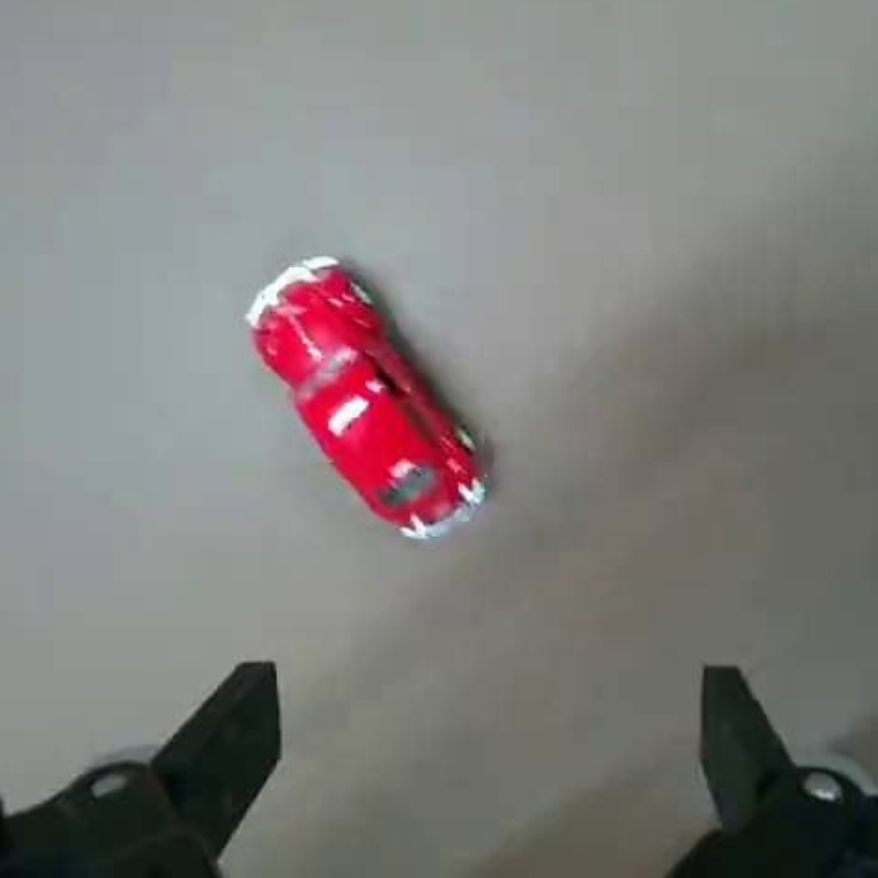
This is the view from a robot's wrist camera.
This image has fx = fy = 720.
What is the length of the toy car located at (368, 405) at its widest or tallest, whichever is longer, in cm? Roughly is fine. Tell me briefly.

The object referred to as the toy car located at (368, 405) is roughly 11 centimetres long.

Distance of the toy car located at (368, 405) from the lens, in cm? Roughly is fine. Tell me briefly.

From the viewpoint of this photo, the toy car located at (368, 405) is 26 centimetres away.

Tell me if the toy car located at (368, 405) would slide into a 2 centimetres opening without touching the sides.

No.

